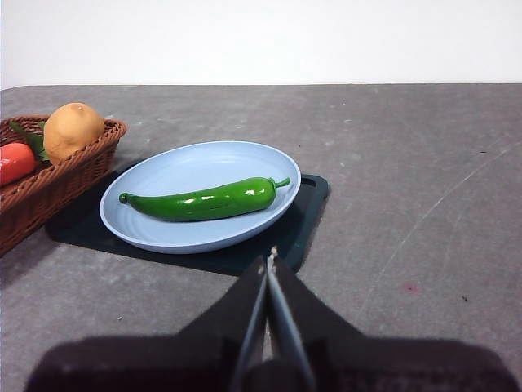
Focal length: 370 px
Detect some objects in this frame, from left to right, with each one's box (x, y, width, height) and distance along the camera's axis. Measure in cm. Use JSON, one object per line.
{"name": "brown wicker basket", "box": [0, 115, 126, 141], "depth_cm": 34.0}
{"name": "red tomato", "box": [0, 142, 37, 43], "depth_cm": 42.9}
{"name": "orange round fruit", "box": [43, 103, 61, 61], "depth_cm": 39.4}
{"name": "black tray", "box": [45, 172, 284, 104], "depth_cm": 37.7}
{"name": "light blue plate", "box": [100, 141, 201, 113], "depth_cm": 44.3}
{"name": "green chili pepper", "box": [119, 177, 171, 44], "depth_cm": 34.4}

